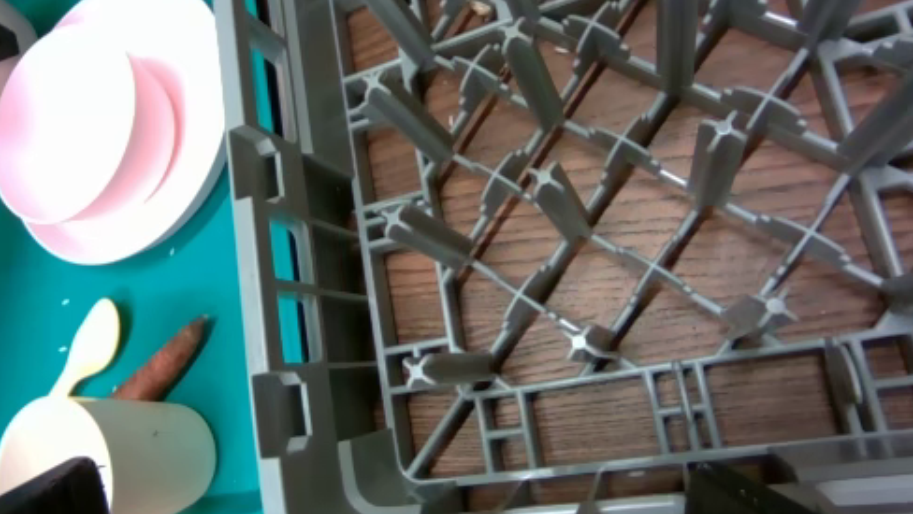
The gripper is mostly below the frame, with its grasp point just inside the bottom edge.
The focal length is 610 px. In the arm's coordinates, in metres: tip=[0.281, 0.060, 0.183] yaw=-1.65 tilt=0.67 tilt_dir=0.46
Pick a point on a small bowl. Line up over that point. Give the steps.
Small bowl: pixel (85, 114)
Where the gripper would land: (556, 403)
Offset right in the picture ≈ -0.251 m
Offset up in the picture ≈ 0.155 m
Picture right, in the arm's axes = (cos(yaw), sin(yaw)) = (cos(-1.65), sin(-1.65)) = (-0.079, -0.997)
Picture up, in the arm's axes = (-sin(yaw), cos(yaw)) = (0.997, -0.079)
Move = offset right × picture right + offset up × picture up = -0.251 × (-0.079, -0.997) + 0.155 × (0.997, -0.079) = (0.174, 0.238) m
Target = tip + move = (0.281, 0.060) + (0.174, 0.238) = (0.455, 0.298) m
Length of the move = √(0.174² + 0.238²) = 0.295 m
Lined up before the move (within 0.02 m)? 0.295 ≥ 0.02, so no
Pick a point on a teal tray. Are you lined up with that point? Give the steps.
Teal tray: pixel (0, 329)
Where the gripper would land: (556, 403)
Offset right in the picture ≈ -0.382 m
Offset up in the picture ≈ 0.035 m
Picture right, in the arm's axes = (cos(yaw), sin(yaw)) = (cos(-1.65), sin(-1.65)) = (-0.079, -0.997)
Picture up, in the arm's axes = (-sin(yaw), cos(yaw)) = (0.997, -0.079)
Move = offset right × picture right + offset up × picture up = -0.382 × (-0.079, -0.997) + 0.035 × (0.997, -0.079) = (0.065, 0.378) m
Target = tip + move = (0.281, 0.060) + (0.065, 0.378) = (0.346, 0.438) m
Length of the move = √(0.065² + 0.378²) = 0.384 m
Lined up (within 0.02 m)? 0.384 ≥ 0.02, so no
